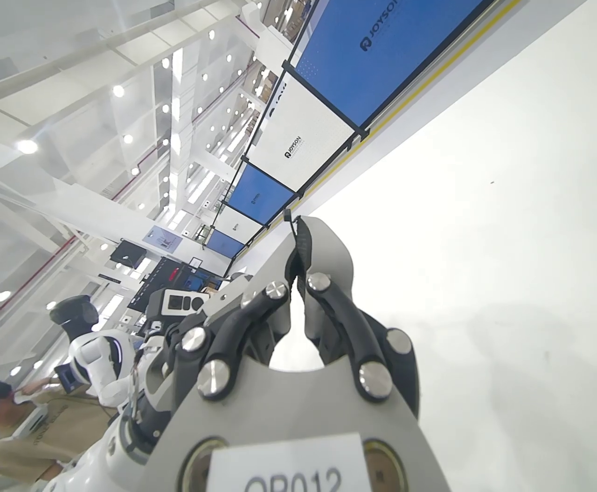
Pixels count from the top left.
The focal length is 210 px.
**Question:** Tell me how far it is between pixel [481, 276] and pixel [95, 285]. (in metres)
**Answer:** 5.76

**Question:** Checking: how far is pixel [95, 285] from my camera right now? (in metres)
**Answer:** 3.94

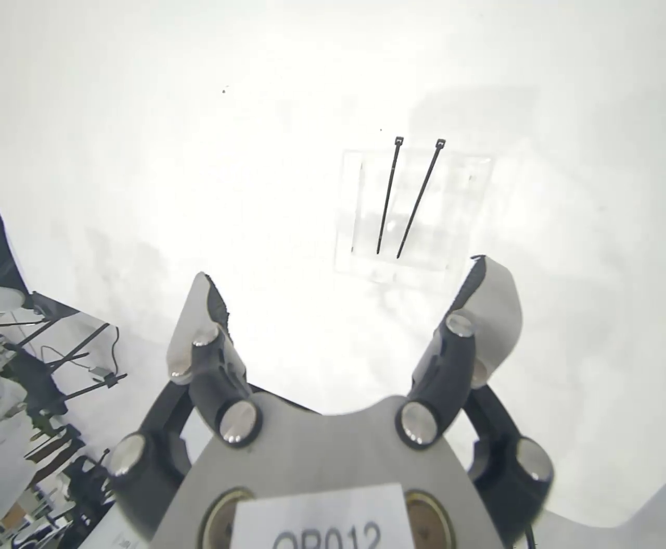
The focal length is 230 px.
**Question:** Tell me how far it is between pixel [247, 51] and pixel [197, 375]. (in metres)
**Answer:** 0.25

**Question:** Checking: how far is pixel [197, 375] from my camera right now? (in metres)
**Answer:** 0.07

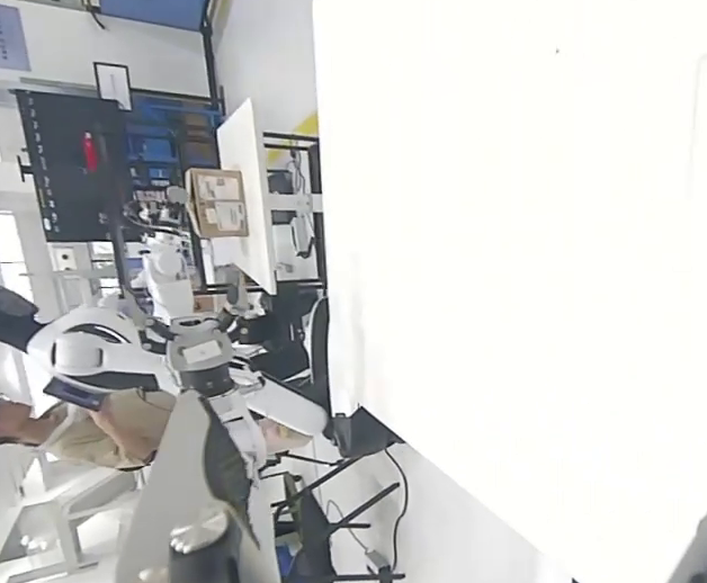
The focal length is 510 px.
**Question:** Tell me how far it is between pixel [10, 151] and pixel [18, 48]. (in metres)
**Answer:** 0.78

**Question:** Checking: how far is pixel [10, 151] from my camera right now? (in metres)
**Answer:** 5.08

